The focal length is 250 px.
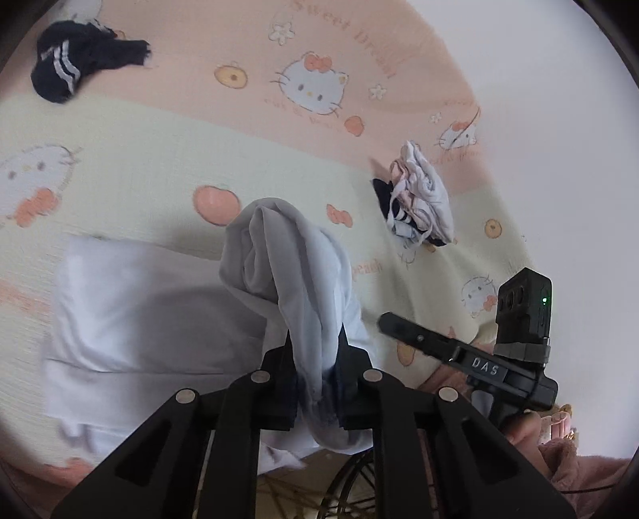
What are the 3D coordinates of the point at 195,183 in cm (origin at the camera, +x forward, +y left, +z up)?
(23.3, 13.3, 8.3)

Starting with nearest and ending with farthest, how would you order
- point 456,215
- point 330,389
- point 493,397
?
point 330,389, point 493,397, point 456,215

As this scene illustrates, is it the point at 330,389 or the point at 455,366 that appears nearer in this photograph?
the point at 330,389

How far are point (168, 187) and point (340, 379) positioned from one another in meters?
0.237

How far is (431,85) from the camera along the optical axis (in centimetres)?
53.1

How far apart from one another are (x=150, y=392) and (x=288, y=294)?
11.6cm

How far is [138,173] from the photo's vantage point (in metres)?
0.189

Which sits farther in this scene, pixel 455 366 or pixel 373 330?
pixel 373 330

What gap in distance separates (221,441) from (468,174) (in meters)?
0.847

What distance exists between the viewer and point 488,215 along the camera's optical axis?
59.3cm

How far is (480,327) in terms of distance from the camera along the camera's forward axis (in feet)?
1.838

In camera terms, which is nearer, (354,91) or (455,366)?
(455,366)

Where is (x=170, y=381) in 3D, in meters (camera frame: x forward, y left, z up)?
(0.118, 0.092, -0.076)

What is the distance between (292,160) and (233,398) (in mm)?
361

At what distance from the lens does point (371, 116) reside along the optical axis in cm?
58.3

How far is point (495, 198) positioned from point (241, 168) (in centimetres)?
70.2

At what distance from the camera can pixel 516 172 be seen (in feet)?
1.846

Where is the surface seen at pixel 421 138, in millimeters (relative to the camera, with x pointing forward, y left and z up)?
(683, -331, 393)

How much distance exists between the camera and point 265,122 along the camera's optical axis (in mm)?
369

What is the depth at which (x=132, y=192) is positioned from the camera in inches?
7.03

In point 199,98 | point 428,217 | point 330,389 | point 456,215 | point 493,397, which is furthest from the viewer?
point 456,215

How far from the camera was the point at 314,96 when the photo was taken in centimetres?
48.3

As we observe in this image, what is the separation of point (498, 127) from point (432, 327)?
74.5 centimetres
